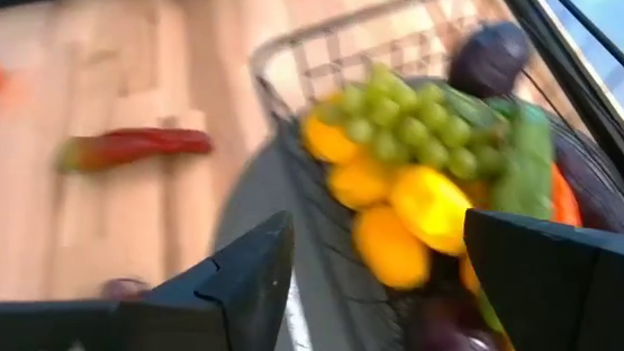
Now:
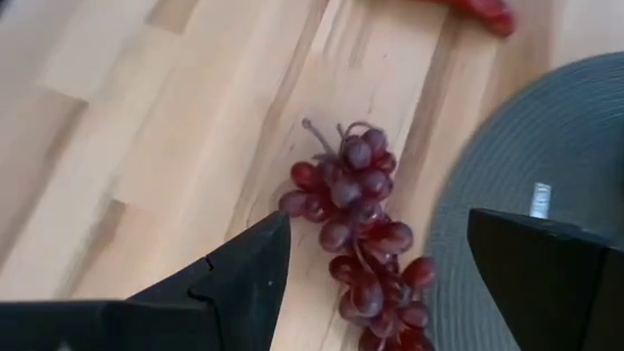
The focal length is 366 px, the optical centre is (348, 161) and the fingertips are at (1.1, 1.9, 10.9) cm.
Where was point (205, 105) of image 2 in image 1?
out of view
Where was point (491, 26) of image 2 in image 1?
[195, 150]
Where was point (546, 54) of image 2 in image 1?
[244, 147]
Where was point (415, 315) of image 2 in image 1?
out of view
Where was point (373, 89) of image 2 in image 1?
[125, 245]
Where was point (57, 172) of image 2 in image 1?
out of view
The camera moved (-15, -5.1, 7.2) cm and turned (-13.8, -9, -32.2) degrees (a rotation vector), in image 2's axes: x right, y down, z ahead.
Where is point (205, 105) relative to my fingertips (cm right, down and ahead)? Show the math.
Match in image 1: out of view, so can't triangulate
Depth ≈ 25.6 cm
Right of the camera = (x − centre x) × depth / focal length = (205 − 348) × 25.6 / 366 = -10.0 cm
Down from the camera = (y − centre y) × depth / focal length = (105 − 161) × 25.6 / 366 = -3.9 cm
From the fingertips = (right, down, depth) − fingertips = (-10.0, -3.9, 25.6) − (1.1, 1.9, 10.9) = (-11.1, -5.8, 14.7) cm
Would the fingertips close on that exact spot? no
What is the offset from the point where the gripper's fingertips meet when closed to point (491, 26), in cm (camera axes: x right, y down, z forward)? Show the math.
Match in image 1: (195, 150)
Lens distortion: small
Corrected for the turn = (195, 150) rotated by (13.8, 9, 32.2) degrees = (303, 0)
Disparity in x = 303 − 491 = -188 px
Pixels from centre = 303 − 348 = -45 px
Depth = (focal length × move right − pixels from centre × move ahead) / disparity = (366 × (-15) − (-45) × 7.2) / (-188) = (-5490 − (-324)) / (-188) = -5166 / (-188) = 27.5 cm
Right of the camera = (x − centre x) × depth / focal length = (491 − 348) × 27.5 / 366 = 10.7 cm
Down from the camera = (y − centre y) × depth / focal length = (26 − 161) × 27.5 / 366 = -10.1 cm
From the fingertips = (right, down, depth) − fingertips = (10.7, -10.1, 27.5) − (1.1, 1.9, 10.9) = (9.6, -12.0, 16.6) cm
Would the fingertips close on that exact spot? no
